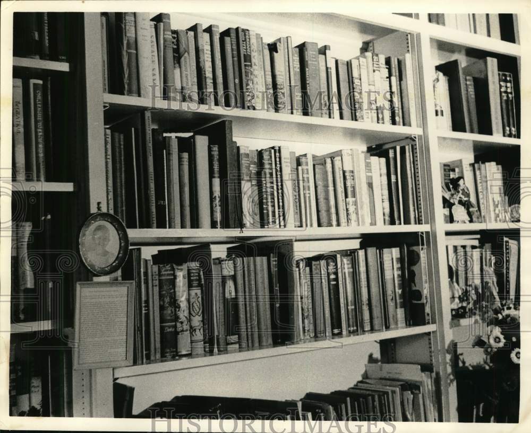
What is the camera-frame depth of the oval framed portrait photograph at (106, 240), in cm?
135.6
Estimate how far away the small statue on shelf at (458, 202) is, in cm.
188.8
